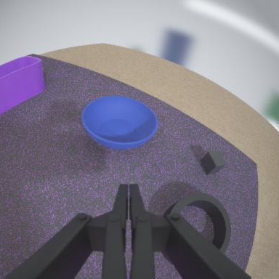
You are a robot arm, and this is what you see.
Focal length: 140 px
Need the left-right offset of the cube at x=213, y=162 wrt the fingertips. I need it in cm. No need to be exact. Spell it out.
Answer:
right by thirteen centimetres
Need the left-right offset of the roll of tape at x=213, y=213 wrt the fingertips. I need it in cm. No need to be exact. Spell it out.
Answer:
right by twelve centimetres
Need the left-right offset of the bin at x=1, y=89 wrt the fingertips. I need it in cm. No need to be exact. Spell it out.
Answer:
left by twenty-seven centimetres
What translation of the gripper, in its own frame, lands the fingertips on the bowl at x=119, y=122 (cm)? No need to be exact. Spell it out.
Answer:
left by two centimetres, then up by six centimetres, then forward by fifteen centimetres
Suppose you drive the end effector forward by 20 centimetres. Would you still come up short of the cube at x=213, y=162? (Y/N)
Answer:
N
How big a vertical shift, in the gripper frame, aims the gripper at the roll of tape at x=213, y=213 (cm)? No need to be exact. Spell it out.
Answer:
down by six centimetres
